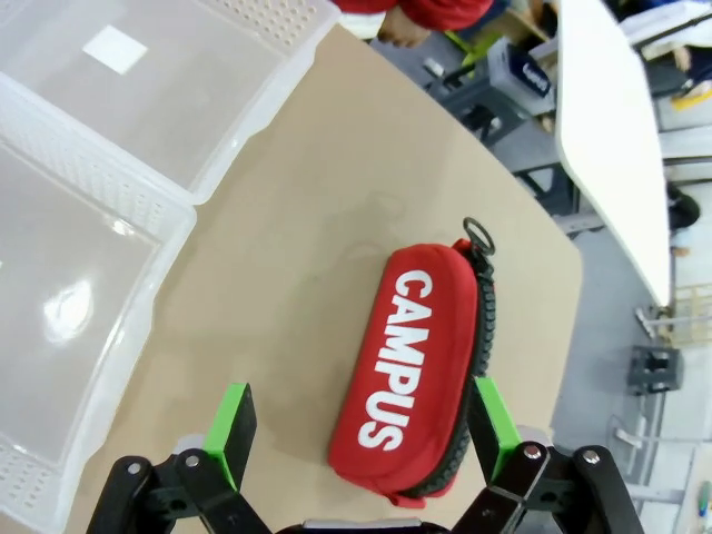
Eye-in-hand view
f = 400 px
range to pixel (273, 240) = 31.3 centimetres
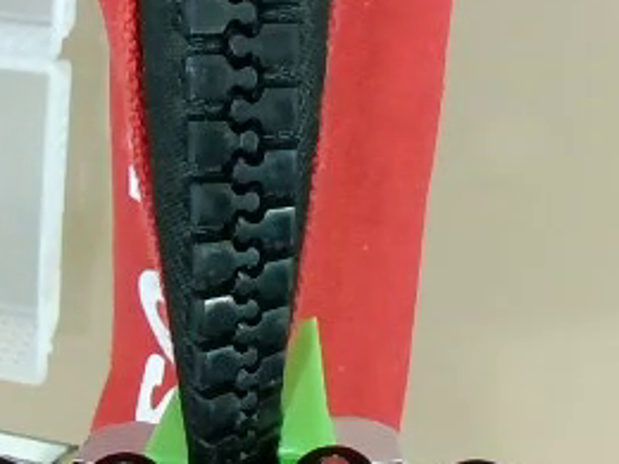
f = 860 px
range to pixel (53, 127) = 48.9 centimetres
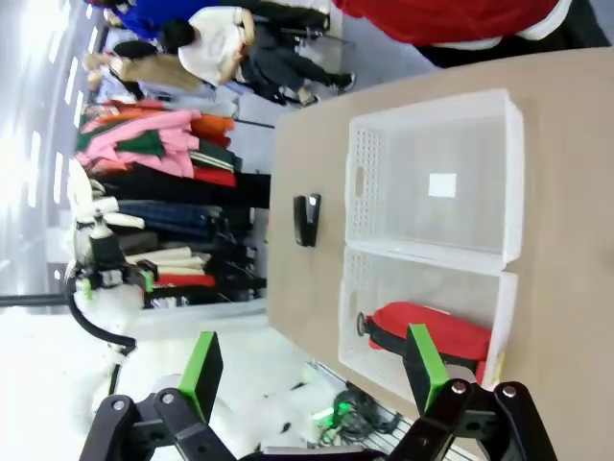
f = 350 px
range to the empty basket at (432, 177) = 51.6 centimetres
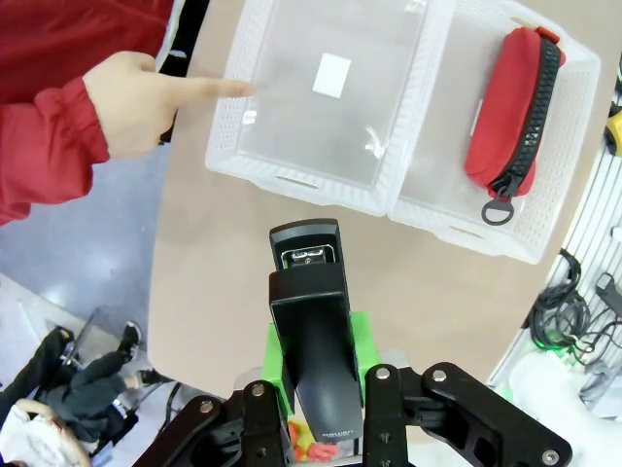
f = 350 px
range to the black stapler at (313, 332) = 11.6 centimetres
